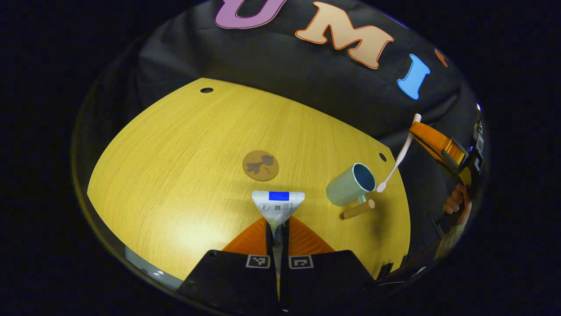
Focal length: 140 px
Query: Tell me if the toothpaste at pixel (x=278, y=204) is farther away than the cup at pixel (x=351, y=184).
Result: no
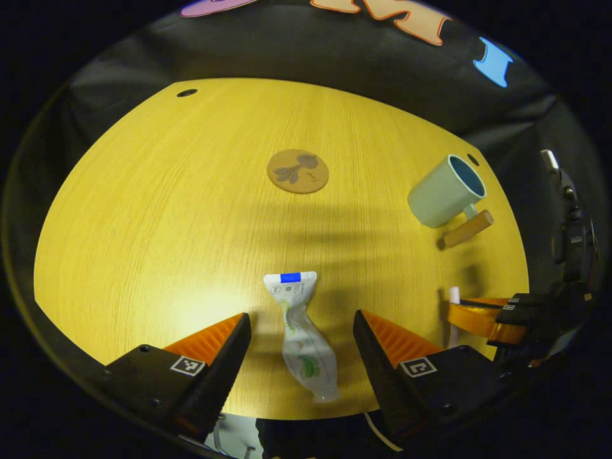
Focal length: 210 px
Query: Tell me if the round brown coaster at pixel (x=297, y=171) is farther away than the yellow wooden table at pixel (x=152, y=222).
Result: yes
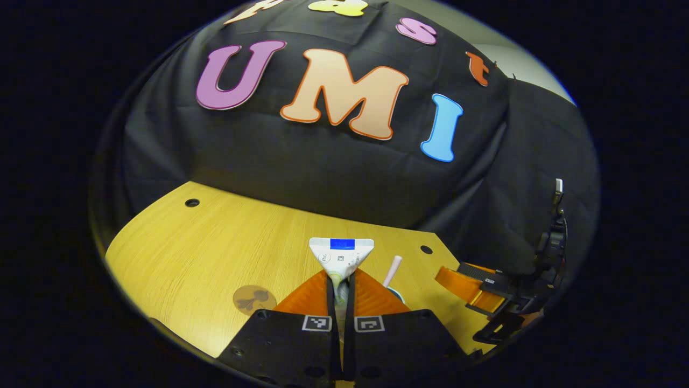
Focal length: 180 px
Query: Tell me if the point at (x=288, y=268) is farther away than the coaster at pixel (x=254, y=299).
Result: yes
